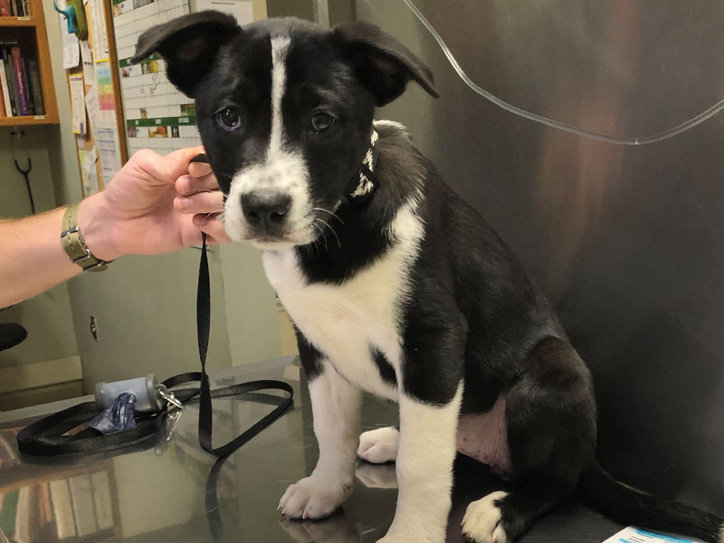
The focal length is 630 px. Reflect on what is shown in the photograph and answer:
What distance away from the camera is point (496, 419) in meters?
1.09

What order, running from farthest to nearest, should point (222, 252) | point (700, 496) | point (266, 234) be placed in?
point (222, 252)
point (700, 496)
point (266, 234)

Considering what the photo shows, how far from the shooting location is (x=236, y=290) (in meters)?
2.25

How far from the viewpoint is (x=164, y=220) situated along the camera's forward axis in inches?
55.7

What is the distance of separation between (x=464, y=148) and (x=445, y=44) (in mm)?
229

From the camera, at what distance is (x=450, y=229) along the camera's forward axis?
100 centimetres

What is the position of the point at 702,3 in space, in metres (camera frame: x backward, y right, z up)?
(-0.91, 0.49, 0.39)

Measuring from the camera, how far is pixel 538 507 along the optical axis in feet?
3.21

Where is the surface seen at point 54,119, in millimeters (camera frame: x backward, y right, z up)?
(-3642, -1748, 862)

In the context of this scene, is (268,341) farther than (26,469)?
Yes

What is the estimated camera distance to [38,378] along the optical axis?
4033 millimetres

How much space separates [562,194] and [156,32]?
749mm

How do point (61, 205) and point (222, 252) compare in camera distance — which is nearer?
point (222, 252)

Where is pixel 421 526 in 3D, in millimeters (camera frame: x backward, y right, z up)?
(-895, 85, -360)

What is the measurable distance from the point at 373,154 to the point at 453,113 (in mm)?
520

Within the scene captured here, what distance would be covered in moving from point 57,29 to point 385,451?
321 cm

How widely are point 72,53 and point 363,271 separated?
2.94 m

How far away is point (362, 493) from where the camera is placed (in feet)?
3.60

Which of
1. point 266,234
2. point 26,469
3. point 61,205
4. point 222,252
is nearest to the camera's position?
point 266,234

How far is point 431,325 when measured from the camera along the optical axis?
884 mm

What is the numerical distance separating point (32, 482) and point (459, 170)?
3.43 feet

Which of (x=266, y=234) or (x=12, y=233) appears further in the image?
(x=12, y=233)

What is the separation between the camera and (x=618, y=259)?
1090mm
